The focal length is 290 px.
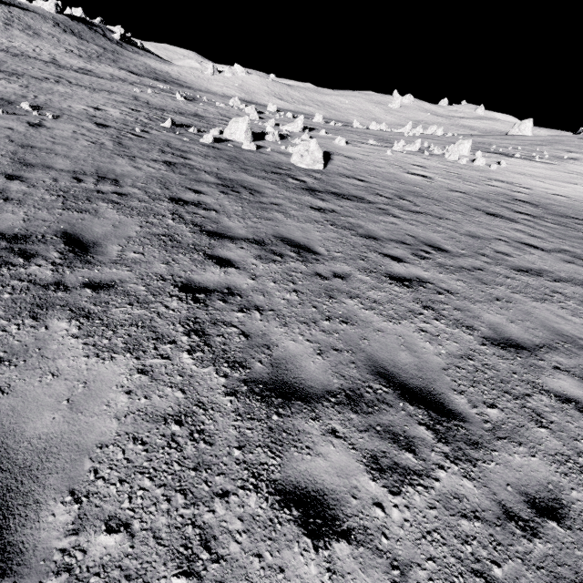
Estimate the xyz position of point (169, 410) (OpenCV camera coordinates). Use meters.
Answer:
(-1.19, 1.17, 2.86)

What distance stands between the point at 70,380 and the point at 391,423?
3375mm

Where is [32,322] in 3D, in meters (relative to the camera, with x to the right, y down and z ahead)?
(-3.04, 0.37, 3.42)

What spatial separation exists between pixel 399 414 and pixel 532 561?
4.73 feet

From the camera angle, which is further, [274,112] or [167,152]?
[274,112]

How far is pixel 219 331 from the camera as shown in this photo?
3.90 m

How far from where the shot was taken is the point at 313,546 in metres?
2.20

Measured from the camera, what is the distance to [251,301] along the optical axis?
15.0 ft

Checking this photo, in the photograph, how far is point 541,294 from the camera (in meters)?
6.75

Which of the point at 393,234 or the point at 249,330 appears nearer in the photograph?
the point at 249,330

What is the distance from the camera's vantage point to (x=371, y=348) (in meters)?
4.19

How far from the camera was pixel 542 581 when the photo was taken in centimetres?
229

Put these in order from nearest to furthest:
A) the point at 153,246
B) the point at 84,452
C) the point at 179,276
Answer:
the point at 84,452 → the point at 179,276 → the point at 153,246

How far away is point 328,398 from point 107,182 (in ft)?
26.3

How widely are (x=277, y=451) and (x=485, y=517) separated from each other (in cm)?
194

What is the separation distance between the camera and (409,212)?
1062 centimetres

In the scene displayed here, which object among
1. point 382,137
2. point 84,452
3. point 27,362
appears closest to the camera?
point 84,452

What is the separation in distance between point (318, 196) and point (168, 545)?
10017 millimetres

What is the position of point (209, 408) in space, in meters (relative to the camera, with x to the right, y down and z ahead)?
(-0.83, 1.19, 2.95)

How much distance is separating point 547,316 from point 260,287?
5863 mm

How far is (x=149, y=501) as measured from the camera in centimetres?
223

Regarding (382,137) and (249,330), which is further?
(382,137)

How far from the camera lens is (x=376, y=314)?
16.2ft
